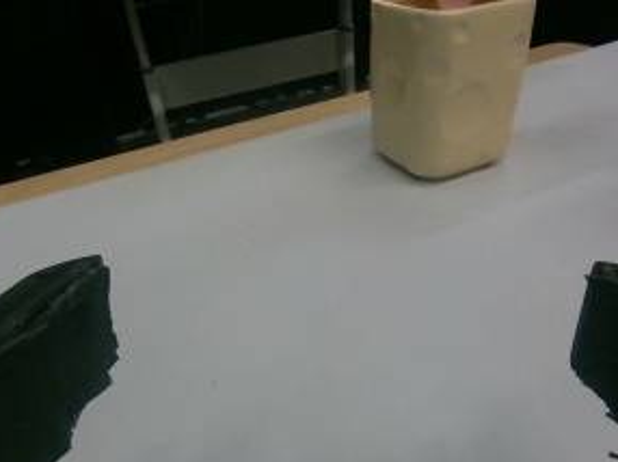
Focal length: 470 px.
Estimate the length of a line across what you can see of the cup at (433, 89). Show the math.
Real span: about 9.9 cm
Edges: (370, 89), (519, 89)
Span in the image = 519 - 370 = 149 px
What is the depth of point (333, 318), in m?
0.236
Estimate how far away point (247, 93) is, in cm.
179.5
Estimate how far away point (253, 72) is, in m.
1.738
